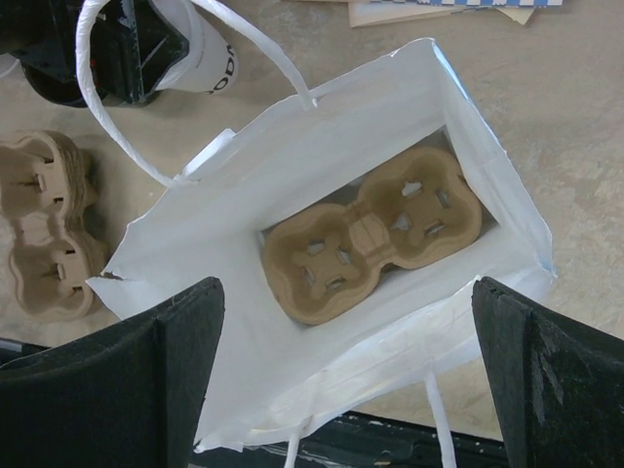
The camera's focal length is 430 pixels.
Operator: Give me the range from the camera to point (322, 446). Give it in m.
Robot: approximately 0.500 m
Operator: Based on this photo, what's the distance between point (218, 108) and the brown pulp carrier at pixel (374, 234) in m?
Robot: approximately 0.233 m
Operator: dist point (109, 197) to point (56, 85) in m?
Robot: approximately 0.165 m
